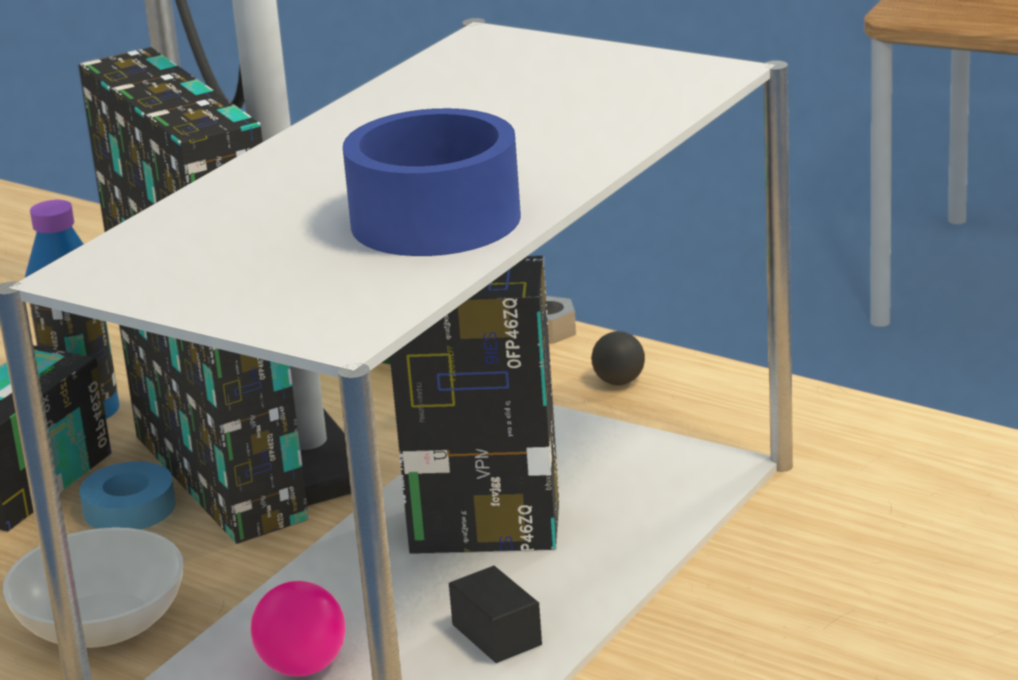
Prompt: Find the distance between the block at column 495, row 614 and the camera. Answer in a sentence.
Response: The camera is 1.39 m from the block at column 495, row 614.

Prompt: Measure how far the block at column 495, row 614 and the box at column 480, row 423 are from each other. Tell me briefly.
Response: About 0.14 m apart.

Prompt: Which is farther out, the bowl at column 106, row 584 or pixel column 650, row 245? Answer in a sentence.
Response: The farther one is pixel column 650, row 245.

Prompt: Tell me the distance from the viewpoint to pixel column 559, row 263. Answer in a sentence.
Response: It's about 3.63 m away.

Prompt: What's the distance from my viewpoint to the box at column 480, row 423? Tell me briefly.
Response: Roughly 1.47 m from the viewpoint.

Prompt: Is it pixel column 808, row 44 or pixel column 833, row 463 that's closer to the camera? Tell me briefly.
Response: Closer: pixel column 833, row 463

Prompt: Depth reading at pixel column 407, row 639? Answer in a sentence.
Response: It's about 1.43 m away.

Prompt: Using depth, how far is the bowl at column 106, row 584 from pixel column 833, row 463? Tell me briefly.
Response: approx 0.50 m

